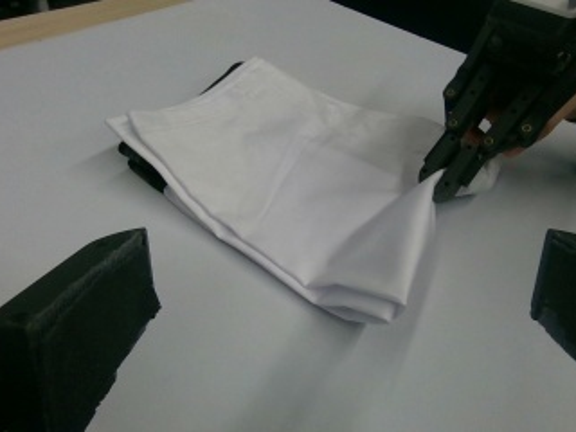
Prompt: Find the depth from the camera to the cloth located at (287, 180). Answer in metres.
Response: The cloth located at (287, 180) has a depth from the camera of 0.283 metres.

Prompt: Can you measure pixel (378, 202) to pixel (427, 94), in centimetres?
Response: The actual distance between pixel (378, 202) and pixel (427, 94) is close to 21.7 centimetres.

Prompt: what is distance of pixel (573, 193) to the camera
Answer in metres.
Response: From the lens, pixel (573, 193) is about 0.335 metres away.

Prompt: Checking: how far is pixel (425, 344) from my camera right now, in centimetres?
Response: The estimated depth of pixel (425, 344) from the camera is 21.2 centimetres.

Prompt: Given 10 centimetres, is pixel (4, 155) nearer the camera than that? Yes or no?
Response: No

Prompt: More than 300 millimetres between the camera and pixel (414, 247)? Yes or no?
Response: No

